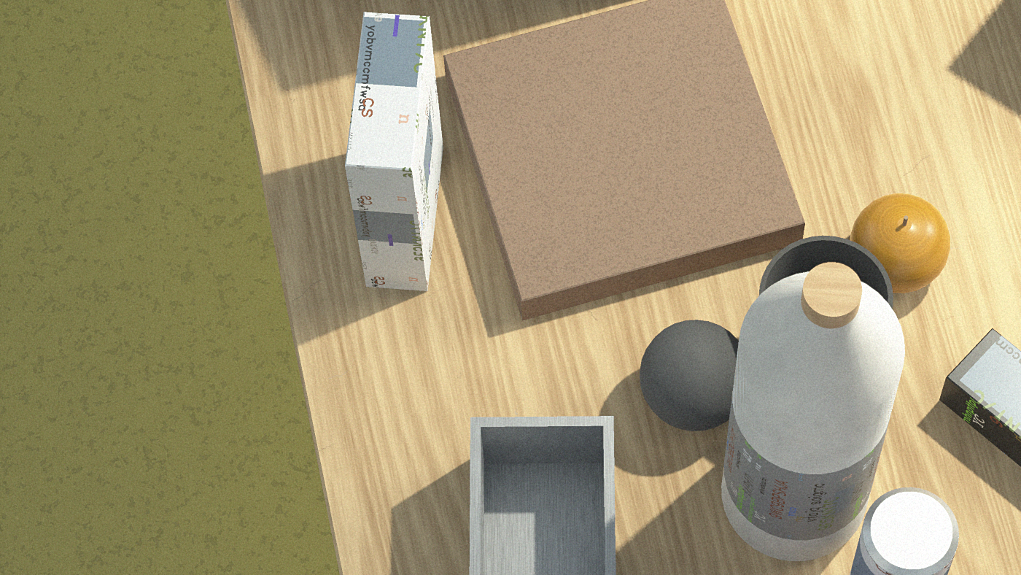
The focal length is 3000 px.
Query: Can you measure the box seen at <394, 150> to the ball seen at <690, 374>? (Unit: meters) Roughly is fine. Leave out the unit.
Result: 0.2
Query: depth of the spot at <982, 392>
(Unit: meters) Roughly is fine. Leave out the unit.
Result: 1.8
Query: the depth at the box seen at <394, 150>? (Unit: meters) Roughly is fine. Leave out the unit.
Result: 1.7
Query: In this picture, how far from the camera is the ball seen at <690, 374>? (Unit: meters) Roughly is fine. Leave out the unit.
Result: 1.8
